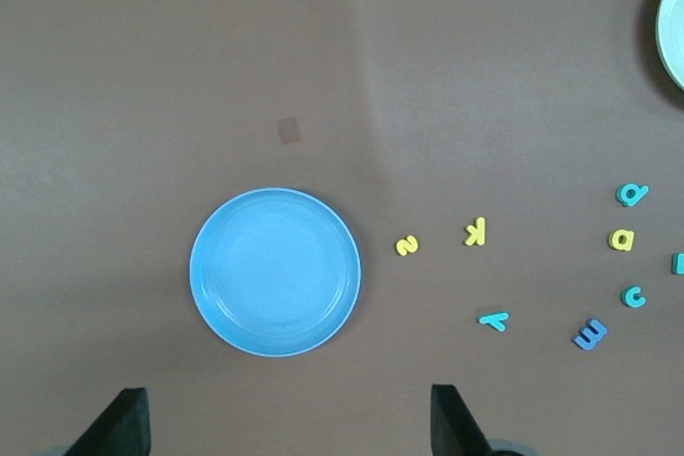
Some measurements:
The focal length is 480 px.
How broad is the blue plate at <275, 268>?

19.8 cm

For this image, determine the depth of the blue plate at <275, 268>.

56.9 cm

